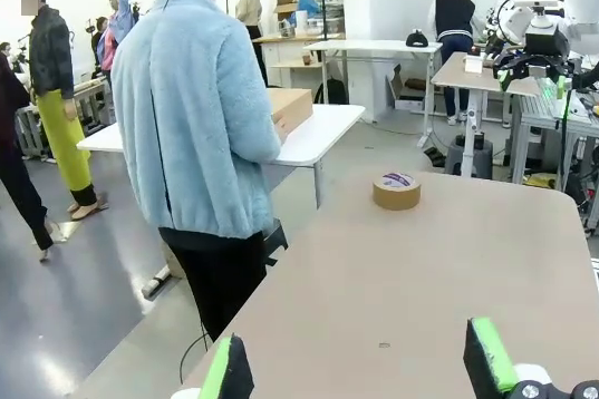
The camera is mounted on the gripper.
Input: Compare the depth of the white side table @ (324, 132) and the tape roll. Which is farther?
Output: white side table
Input: I'm wondering whether the tape roll is less wide than 9.1 inches. True or false?
Output: true
Input: how far apart the white side table and the tape roll @ (397, 190)
Measure in inches.
Output: 23.2
